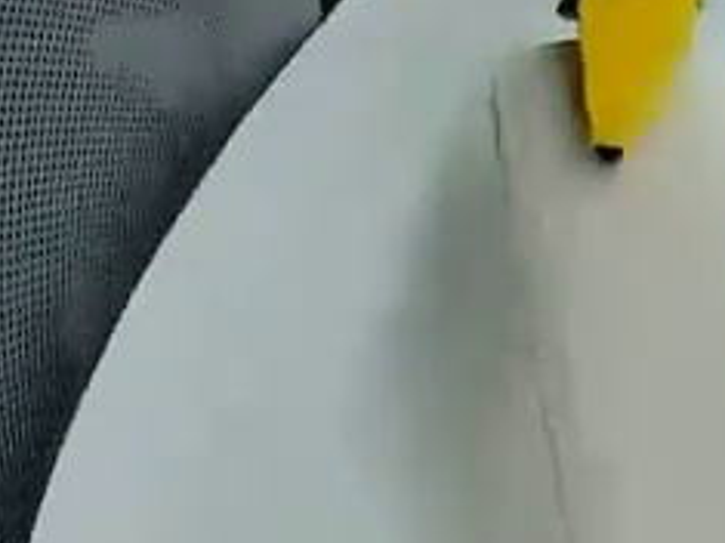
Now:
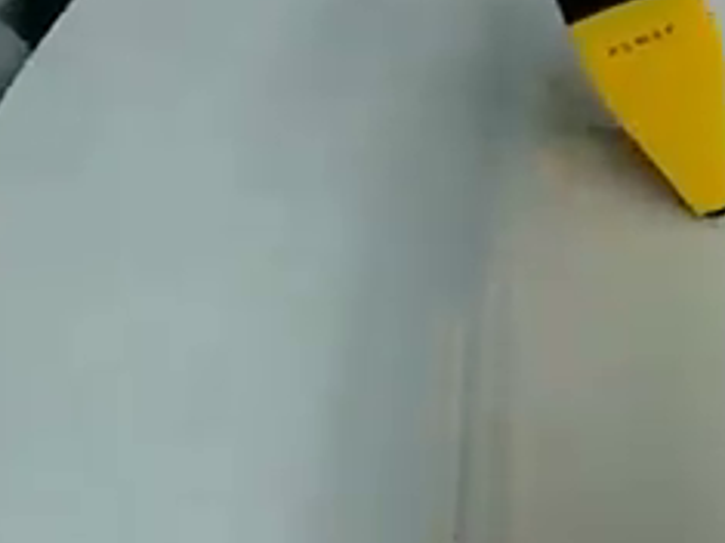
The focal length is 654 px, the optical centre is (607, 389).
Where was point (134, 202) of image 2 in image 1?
[503, 206]
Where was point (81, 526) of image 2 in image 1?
[487, 431]
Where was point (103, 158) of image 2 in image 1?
[458, 156]
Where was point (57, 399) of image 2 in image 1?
[452, 332]
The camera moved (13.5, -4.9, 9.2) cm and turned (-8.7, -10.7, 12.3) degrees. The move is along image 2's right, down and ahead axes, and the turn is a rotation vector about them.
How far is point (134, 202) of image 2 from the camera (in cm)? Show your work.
In image 1: (503, 206)
Lens distortion: too large to triangulate
Estimated depth ≈ 16.0 cm
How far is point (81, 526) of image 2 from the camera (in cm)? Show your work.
In image 1: (487, 431)
Lens distortion: too large to triangulate
Estimated depth ≈ 12.3 cm
